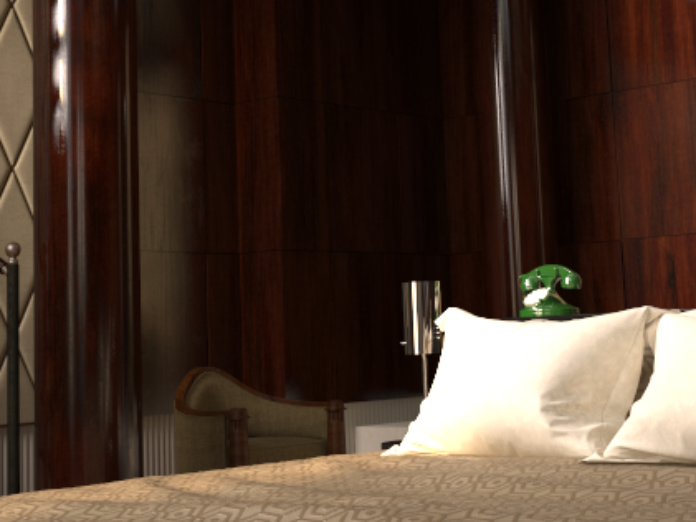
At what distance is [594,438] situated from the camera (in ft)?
8.83

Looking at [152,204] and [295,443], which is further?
[152,204]

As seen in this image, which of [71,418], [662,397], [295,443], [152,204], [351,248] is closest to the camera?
[662,397]

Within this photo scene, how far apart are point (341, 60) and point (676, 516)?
14.4 feet

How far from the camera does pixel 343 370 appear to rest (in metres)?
5.96

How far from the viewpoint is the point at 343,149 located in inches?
238

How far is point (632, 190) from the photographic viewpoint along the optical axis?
5.90m

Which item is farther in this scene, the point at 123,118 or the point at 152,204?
the point at 152,204

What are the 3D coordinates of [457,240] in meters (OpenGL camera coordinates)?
(0.48, 0.09, -6.50)

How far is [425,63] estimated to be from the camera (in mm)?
6497

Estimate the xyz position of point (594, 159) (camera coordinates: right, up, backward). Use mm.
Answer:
(1017, 420, -6025)

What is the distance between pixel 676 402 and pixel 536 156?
135 inches

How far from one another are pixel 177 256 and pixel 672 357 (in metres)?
3.32

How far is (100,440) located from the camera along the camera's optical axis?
4194mm

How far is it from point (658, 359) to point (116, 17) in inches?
88.6

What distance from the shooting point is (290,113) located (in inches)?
229

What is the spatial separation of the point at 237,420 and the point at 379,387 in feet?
4.88

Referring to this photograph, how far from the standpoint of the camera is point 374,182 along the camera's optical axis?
6.19 meters

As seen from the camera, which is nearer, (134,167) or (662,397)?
(662,397)

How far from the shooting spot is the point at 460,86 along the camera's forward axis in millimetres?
6500

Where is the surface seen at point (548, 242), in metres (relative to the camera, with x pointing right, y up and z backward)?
(0.80, 0.08, -5.88)

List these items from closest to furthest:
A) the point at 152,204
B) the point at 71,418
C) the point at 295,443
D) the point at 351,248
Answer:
the point at 71,418 < the point at 295,443 < the point at 152,204 < the point at 351,248

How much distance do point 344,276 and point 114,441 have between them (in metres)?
1.95
